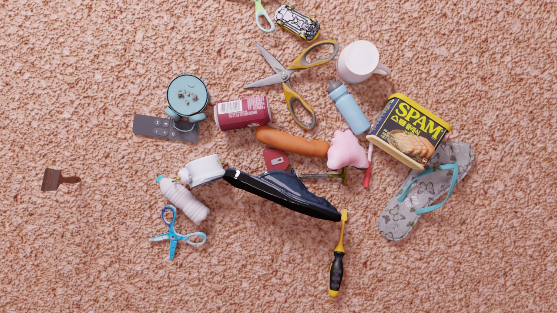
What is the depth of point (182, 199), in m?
0.85
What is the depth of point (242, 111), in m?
0.82
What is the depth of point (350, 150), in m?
0.82
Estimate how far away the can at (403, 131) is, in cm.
83.0
